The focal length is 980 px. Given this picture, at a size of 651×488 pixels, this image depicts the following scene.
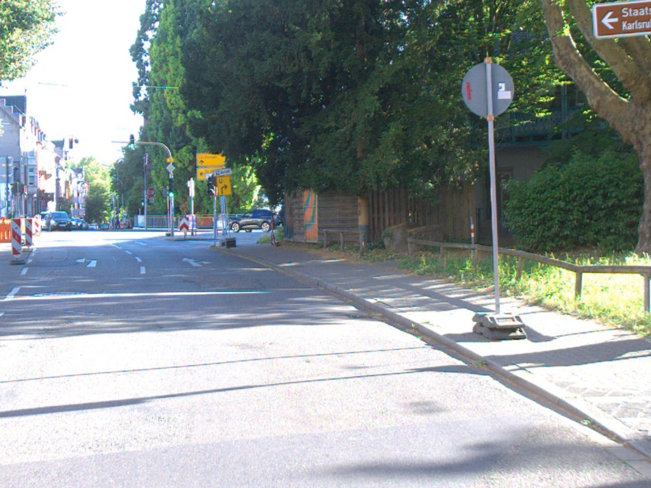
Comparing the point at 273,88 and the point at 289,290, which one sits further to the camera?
the point at 273,88

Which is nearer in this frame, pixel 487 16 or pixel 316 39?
pixel 316 39

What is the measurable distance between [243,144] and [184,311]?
20.3m

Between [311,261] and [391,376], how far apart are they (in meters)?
16.8

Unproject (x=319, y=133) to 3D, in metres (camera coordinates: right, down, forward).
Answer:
(-0.18, -3.16, 29.29)

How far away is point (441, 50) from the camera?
30410 mm

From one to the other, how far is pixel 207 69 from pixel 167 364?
28312mm

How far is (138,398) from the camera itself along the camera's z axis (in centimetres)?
789

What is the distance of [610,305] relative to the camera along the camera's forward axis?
12.6m

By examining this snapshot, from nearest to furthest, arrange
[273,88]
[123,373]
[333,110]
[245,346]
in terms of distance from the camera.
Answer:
[123,373]
[245,346]
[333,110]
[273,88]

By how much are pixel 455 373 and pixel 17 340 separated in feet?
17.9

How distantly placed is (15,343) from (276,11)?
18.8m

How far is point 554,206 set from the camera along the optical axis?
81.1 feet

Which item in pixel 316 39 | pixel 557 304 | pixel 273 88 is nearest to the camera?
pixel 557 304

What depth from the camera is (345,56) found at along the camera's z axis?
89.5 feet

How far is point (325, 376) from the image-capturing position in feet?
28.6

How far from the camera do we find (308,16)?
27.4 m

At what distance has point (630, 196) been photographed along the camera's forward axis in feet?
81.0

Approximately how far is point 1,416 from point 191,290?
1048 centimetres

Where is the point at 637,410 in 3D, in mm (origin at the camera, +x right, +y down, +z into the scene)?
(2138, 1086, 6988)

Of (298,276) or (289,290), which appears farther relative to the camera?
(298,276)

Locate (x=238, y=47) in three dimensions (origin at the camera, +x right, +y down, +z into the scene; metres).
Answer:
(-2.68, -5.81, 30.22)

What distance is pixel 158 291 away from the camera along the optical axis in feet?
58.4
